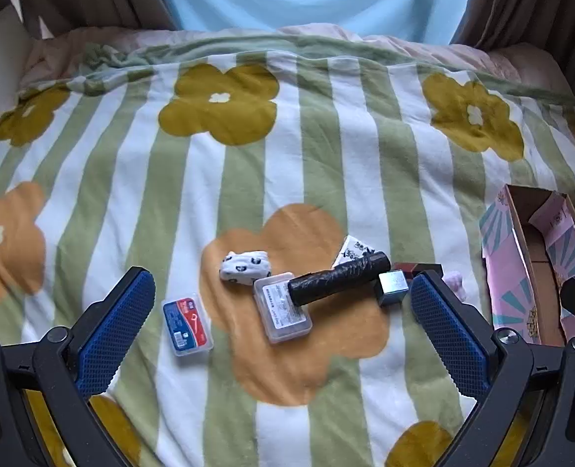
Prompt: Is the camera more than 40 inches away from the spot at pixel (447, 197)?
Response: No.

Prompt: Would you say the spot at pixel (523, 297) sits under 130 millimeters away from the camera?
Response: No.

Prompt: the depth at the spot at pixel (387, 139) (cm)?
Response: I'd say 51.1 centimeters.

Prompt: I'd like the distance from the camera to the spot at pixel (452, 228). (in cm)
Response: Estimated at 46.8 centimeters.

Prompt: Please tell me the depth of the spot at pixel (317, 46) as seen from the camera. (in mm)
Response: That's 629 millimeters.

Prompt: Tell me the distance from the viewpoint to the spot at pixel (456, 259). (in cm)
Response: Its depth is about 44.7 centimeters.

